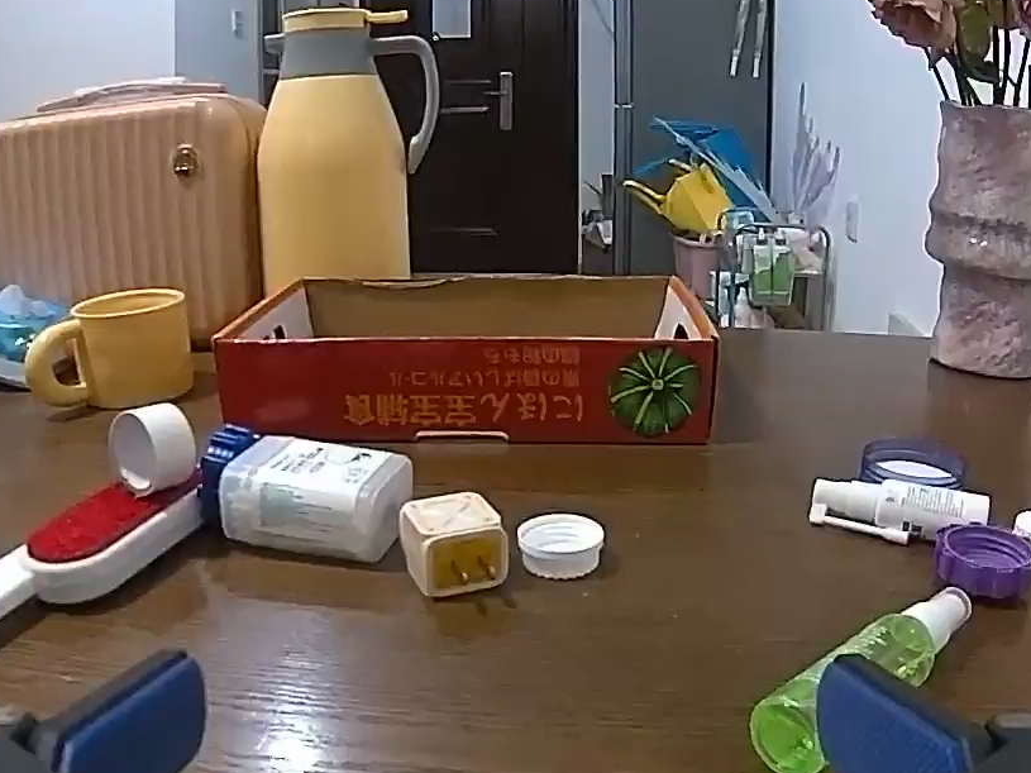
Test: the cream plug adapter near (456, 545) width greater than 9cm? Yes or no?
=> no
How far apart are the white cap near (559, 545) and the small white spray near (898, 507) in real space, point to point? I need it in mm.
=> About 182mm apart.
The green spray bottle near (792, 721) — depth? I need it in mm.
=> The depth is 300mm.
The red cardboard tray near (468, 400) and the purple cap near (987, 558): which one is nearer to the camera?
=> The purple cap sits closer.
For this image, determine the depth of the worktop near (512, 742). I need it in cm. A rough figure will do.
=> Roughly 33cm from the viewpoint.
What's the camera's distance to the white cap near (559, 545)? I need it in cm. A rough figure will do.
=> 44cm, roughly.
